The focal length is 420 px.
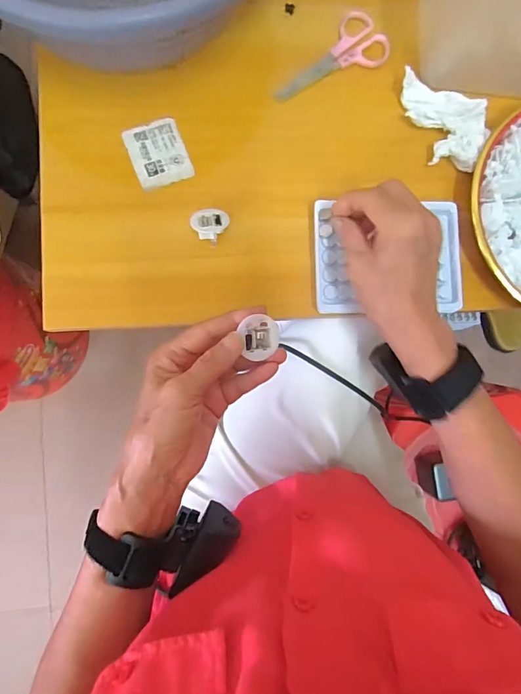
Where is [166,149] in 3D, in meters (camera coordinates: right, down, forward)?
(-0.084, -0.178, 0.378)

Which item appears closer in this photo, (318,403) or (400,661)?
(400,661)

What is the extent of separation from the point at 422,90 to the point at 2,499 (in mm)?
1236

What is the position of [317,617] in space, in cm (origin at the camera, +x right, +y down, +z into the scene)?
(3.2, 15.1, 23.4)

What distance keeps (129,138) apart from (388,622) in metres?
0.408

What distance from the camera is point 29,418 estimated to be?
108.9 centimetres

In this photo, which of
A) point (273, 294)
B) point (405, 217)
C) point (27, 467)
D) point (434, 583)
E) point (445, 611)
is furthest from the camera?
point (27, 467)

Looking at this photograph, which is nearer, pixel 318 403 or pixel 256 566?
pixel 256 566

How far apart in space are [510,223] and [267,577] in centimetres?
36.4

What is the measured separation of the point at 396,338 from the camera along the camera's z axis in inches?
11.87

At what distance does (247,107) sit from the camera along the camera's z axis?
0.420 meters

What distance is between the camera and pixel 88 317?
37.3 cm

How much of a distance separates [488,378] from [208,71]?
83.5cm

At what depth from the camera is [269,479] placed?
411mm

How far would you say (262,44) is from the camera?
40.8 cm

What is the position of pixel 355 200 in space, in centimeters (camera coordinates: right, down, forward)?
(7.1, -11.0, 31.5)

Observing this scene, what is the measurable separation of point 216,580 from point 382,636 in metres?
0.128

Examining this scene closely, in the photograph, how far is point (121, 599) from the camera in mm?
274

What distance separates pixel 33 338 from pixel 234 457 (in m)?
0.380

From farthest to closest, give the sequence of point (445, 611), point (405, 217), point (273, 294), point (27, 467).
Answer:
point (27, 467) > point (273, 294) > point (405, 217) > point (445, 611)

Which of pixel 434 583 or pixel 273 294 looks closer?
pixel 434 583

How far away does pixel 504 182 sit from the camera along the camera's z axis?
1.237 ft

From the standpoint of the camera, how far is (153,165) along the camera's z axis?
1.229ft
